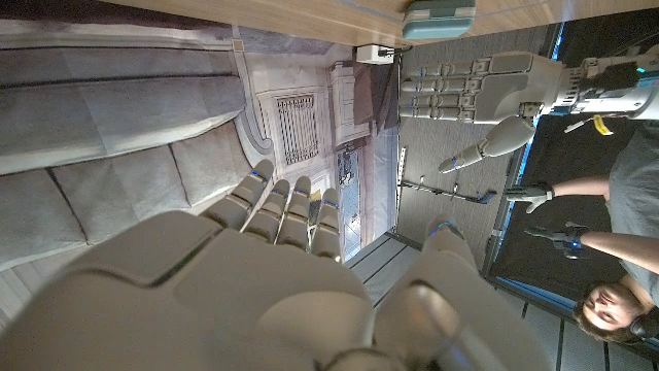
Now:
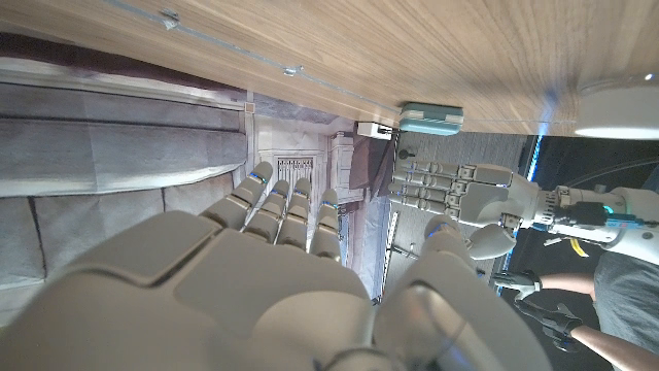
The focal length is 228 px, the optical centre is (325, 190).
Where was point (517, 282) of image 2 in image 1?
[529, 195]
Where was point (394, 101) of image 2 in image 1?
[396, 4]
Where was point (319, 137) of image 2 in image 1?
[317, 71]
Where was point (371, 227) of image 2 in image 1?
[380, 161]
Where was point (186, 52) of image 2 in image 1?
out of view
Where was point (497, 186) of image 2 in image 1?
[516, 73]
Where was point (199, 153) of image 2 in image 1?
[196, 103]
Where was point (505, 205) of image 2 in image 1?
[524, 93]
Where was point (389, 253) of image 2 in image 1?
[400, 188]
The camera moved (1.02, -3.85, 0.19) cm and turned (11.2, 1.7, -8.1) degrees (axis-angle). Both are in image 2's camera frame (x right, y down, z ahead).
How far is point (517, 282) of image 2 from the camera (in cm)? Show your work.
Match in image 1: (529, 195)
Lens distortion: small, but non-square pixels can throw off triangulation
Depth by eye ≈ 120.4 cm
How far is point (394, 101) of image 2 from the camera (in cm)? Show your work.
Match in image 1: (396, 4)
Lens distortion: small, but non-square pixels can throw off triangulation
Depth by eye ≈ 48.1 cm
